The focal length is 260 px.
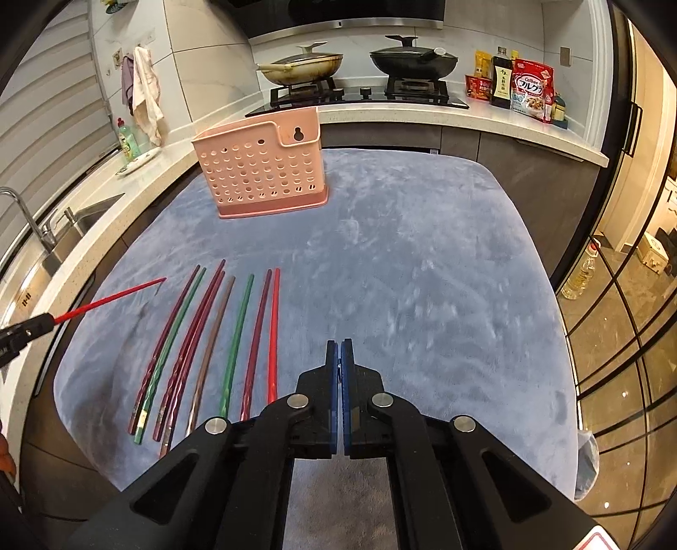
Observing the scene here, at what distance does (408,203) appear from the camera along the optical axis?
0.374 meters

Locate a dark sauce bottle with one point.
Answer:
(502,81)

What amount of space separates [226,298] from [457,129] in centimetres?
73.3

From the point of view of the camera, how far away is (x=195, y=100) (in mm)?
665

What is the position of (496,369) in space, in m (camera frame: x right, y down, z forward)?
(0.143, 0.078, 0.201)

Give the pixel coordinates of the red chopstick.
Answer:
[110,298]

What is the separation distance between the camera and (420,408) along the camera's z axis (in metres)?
0.191

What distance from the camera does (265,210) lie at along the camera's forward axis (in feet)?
1.278

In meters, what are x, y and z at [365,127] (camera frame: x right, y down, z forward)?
(0.074, -0.457, 0.663)

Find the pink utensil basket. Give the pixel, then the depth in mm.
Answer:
(265, 169), 336 mm

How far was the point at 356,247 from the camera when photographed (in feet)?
1.050

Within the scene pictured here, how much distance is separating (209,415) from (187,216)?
1.254 feet

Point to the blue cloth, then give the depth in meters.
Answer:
(423, 275), 0.281 meters

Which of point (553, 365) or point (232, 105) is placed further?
point (232, 105)

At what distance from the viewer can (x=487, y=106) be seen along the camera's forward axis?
26.82 inches

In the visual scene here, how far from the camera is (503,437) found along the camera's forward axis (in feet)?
0.526

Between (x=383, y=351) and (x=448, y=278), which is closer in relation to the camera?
(x=383, y=351)

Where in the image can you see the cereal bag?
(531, 91)

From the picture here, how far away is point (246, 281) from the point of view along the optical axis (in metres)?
0.301

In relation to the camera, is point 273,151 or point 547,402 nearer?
point 547,402

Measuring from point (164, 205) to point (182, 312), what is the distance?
42.2 cm

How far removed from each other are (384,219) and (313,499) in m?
0.334
